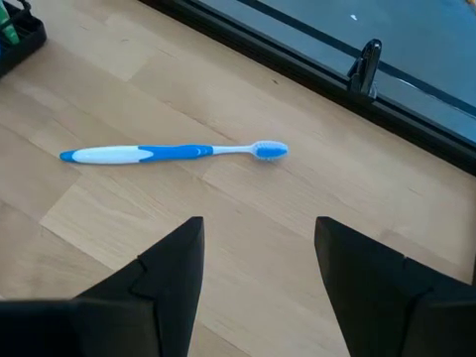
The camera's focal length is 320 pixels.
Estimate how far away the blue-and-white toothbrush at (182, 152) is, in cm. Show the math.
True size ≈ 18.0 cm
Endpoints: (59, 156), (287, 150)
Size in pixels = √((287 − 59)² + (156 − 150)²) = 228 px
Depth = focal length × true size / size in pixels = 320 × 18.0 / 228 = 25.3 cm
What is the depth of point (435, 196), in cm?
28.9
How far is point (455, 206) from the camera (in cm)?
28.8
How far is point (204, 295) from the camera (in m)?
0.222
